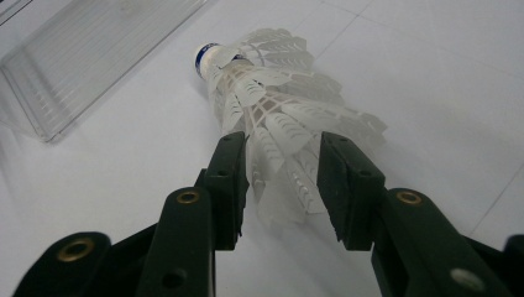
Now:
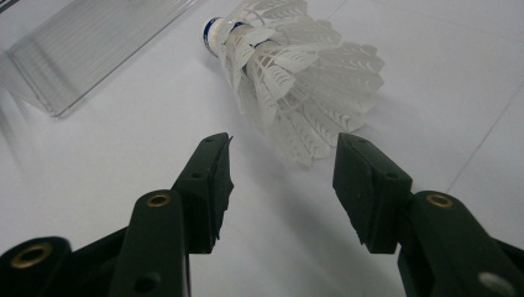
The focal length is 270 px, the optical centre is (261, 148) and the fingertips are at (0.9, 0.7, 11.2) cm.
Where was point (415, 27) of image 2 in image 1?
[426, 61]
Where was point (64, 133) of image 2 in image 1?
[56, 160]
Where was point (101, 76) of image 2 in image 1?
[93, 97]
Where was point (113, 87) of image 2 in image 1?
[104, 111]
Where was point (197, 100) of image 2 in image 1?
[188, 133]
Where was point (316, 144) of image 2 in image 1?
[311, 196]
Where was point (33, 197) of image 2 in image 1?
[25, 231]
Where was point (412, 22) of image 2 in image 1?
[422, 55]
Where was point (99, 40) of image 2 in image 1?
[91, 54]
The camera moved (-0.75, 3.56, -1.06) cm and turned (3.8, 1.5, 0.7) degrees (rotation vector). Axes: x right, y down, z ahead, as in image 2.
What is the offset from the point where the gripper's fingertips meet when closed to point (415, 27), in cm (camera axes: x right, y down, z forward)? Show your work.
Same point in image 1: (426, 61)
Lens distortion: small
Without the rotation = (426, 61) rotated by (-3.8, -1.5, -0.7) degrees = (413, 80)
Disparity in y = 80 − 27 = 53 px
Pixels from centre = 80 − 148 = -68 px
Depth = (focal length × move down − pixels from centre × move ahead) / disparity = (270 × 3.56 − (-68) × (-1.06)) / 53 = (961.2 − 72.08) / 53 = 889.12 / 53 = 16.8 cm
Right of the camera = (x − centre x) × depth / focal length = (415 − 261) × 16.8 / 270 = 9.6 cm
Down from the camera = (y − centre y) × depth / focal length = (27 − 148) × 16.8 / 270 = -7.5 cm
From the fingertips = (right, down, depth) − fingertips = (9.6, -7.5, 16.8) − (0.9, 0.7, 11.2) = (8.7, -8.2, 5.6) cm
Would the fingertips close on that exact spot? no
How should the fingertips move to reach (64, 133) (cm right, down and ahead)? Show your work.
Same point in image 1: (56, 160)
Lens distortion: small
Without the rotation = (56, 160) rotated by (-3.8, -1.5, -0.7) degrees = (44, 181)
Disparity in y = 181 − 133 = 48 px
Pixels from centre = 181 − 148 = 33 px
Depth = (focal length × move down − pixels from centre × move ahead) / disparity = (270 × 3.56 − 33 × (-1.06)) / 48 = (961.2 − (-34.98)) / 48 = 996.18 / 48 = 20.8 cm
Right of the camera = (x − centre x) × depth / focal length = (64 − 261) × 20.8 / 270 = -15.2 cm
Down from the camera = (y − centre y) × depth / focal length = (133 − 148) × 20.8 / 270 = -1.2 cm
From the fingertips = (right, down, depth) − fingertips = (-15.2, -1.2, 20.8) − (0.9, 0.7, 11.2) = (-16.1, -1.9, 9.6) cm
Would the fingertips close on that exact spot? no
